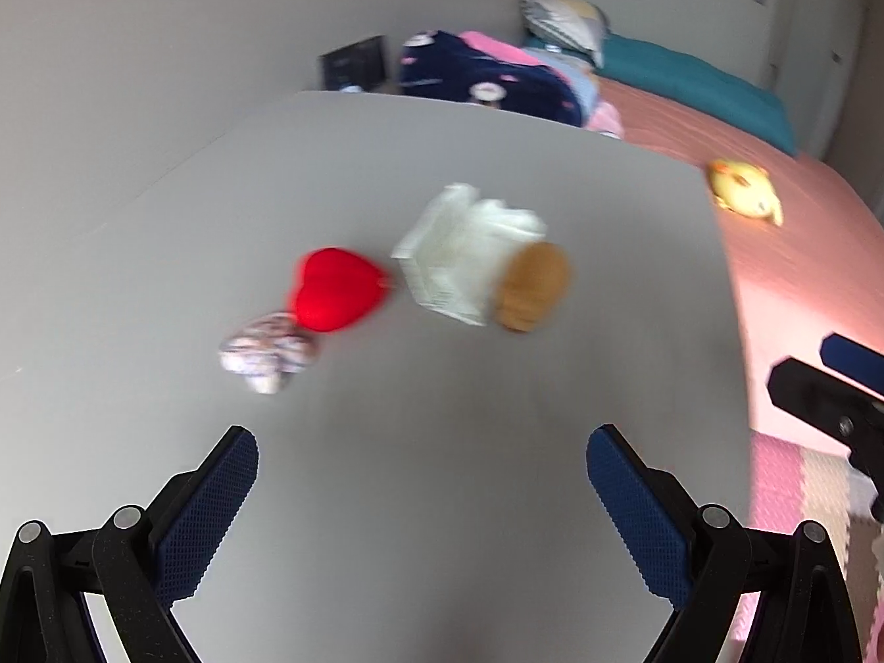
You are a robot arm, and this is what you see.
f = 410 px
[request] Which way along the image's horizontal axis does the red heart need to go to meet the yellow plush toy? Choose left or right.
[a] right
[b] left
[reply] [a]
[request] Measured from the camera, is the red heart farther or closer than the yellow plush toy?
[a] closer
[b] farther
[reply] [a]
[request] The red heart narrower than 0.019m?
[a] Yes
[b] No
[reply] [b]
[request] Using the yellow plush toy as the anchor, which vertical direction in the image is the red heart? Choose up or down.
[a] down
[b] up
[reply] [a]
